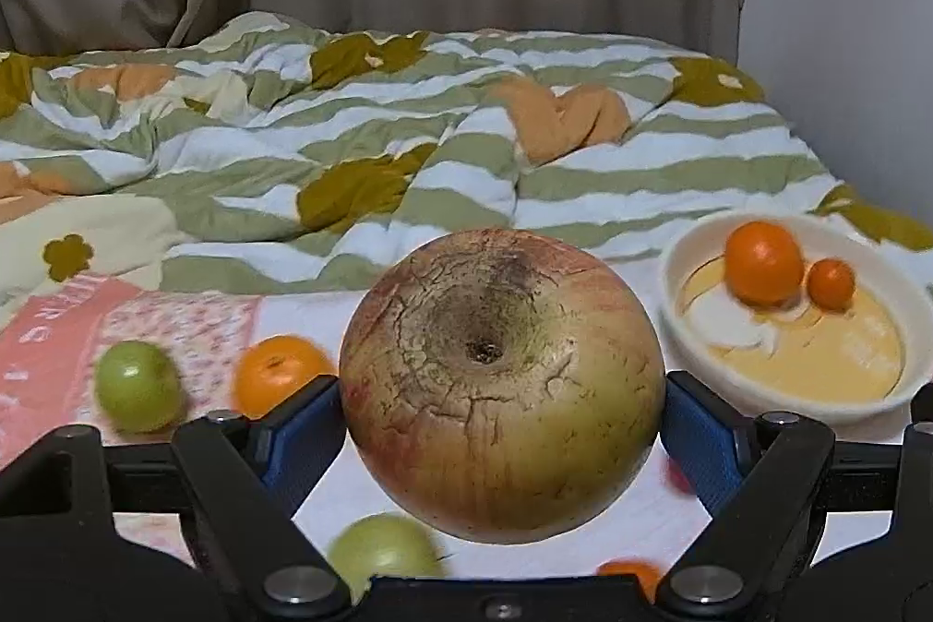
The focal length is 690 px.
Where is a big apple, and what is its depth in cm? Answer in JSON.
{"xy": [502, 386], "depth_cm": 12.4}
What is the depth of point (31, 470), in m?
0.078
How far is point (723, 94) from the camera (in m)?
1.169
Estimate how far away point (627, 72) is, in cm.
120.4
